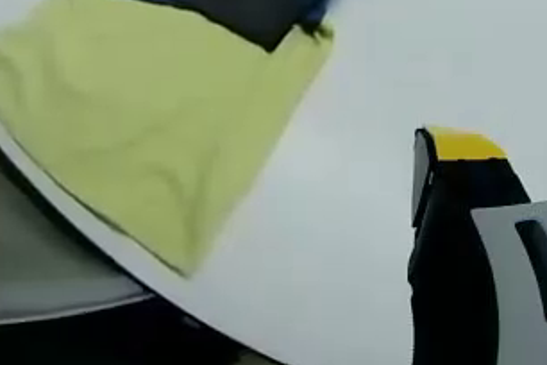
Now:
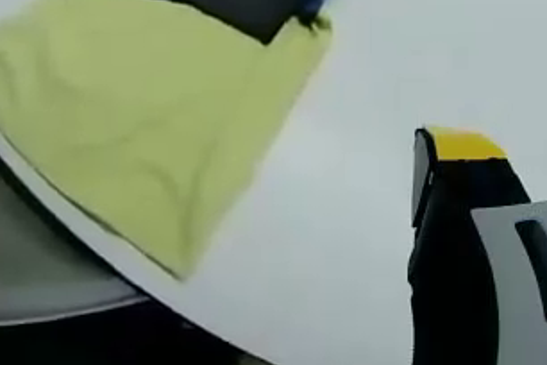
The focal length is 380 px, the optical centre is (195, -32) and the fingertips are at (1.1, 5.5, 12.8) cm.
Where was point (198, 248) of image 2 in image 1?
[203, 247]
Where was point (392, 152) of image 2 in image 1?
[392, 158]
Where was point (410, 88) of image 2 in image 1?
[409, 91]
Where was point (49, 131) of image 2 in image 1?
[57, 134]
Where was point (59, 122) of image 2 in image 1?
[68, 126]
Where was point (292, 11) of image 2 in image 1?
[295, 19]
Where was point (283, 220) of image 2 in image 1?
[285, 222]
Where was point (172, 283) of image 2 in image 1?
[178, 281]
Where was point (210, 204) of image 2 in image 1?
[214, 205]
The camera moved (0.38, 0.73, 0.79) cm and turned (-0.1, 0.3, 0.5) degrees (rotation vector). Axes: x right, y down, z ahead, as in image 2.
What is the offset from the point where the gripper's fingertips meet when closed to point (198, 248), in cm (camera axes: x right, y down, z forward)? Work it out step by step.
In image 1: (203, 247)
Lens distortion: too large to triangulate
Depth ≈ 19.1 cm
Right of the camera ≈ 0.2 cm
Down from the camera ≈ 17.5 cm
From the fingertips = (right, down, depth) − fingertips = (0.2, 17.5, 19.1) − (1.1, 5.5, 12.8) = (-0.9, 12.0, 6.3) cm
Would the fingertips close on that exact spot? no
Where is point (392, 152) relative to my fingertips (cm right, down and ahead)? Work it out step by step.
In image 1: (392, 158)
Lens distortion: too large to triangulate
Depth ≈ 21.4 cm
Right of the camera ≈ 13.6 cm
Down from the camera ≈ 12.7 cm
From the fingertips = (right, down, depth) − fingertips = (13.6, 12.7, 21.4) − (1.1, 5.5, 12.8) = (12.5, 7.2, 8.6) cm
Would the fingertips close on that exact spot? no
